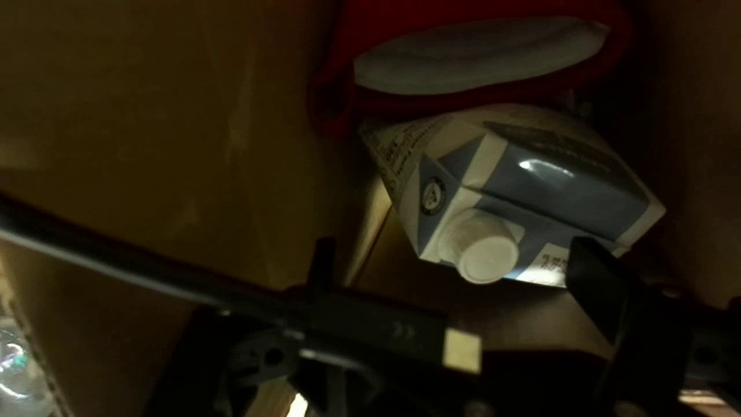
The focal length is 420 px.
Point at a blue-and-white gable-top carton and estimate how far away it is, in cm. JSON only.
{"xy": [507, 181], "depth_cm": 16.9}
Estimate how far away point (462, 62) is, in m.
0.237
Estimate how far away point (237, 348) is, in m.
0.102
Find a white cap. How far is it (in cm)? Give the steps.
Pixel: (477, 244)
Opposite edges: (450, 219), (509, 272)
Size in the image = √((509 − 450)² + (272 − 219)²) = 79 px
Physical size ≈ 3.1 cm
Distance = focal length × physical size / size in the image = 420 × 3.1 / 79 = 16.5 cm
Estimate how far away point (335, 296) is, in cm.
9.5
